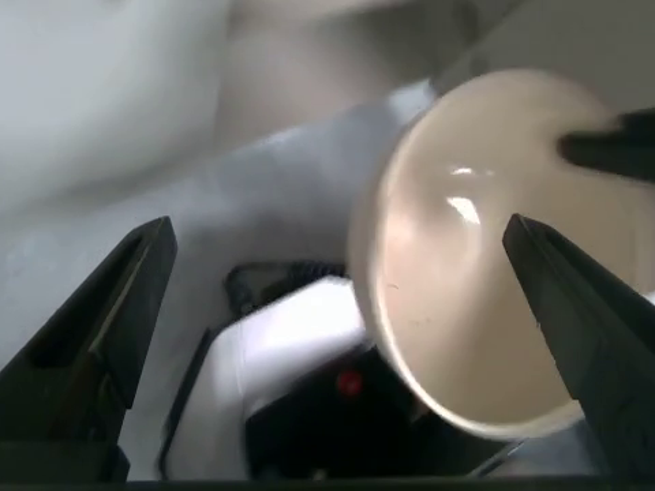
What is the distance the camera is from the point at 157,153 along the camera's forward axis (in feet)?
1.507

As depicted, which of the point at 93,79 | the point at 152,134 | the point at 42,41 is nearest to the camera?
the point at 42,41

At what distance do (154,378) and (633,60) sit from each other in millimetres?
719

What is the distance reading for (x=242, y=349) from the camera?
46.8 centimetres

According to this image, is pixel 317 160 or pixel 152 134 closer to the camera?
pixel 152 134

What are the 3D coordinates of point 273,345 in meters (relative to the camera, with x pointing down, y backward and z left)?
(0.108, -0.479, 0.058)

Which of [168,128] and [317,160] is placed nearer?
[168,128]

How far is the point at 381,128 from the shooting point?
0.800 meters

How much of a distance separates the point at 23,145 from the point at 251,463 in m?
0.366

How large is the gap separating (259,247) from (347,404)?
0.313 metres

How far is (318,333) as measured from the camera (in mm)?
496

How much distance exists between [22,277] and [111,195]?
0.201 meters

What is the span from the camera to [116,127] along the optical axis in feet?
1.161

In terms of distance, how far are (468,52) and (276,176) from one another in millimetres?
335

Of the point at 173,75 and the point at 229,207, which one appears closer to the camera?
the point at 173,75

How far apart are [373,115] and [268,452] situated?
0.576m

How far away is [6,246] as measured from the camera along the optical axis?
0.600 m

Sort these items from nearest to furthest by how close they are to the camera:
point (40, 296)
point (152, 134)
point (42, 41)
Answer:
point (42, 41) < point (152, 134) < point (40, 296)

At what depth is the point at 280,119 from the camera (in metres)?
0.647

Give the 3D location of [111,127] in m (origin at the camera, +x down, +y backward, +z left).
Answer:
(-0.094, -0.349, 0.172)

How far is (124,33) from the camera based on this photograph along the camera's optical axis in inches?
9.58

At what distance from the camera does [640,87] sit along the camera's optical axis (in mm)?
467

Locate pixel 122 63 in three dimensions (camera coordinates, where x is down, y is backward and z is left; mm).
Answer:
(-112, -270, 126)
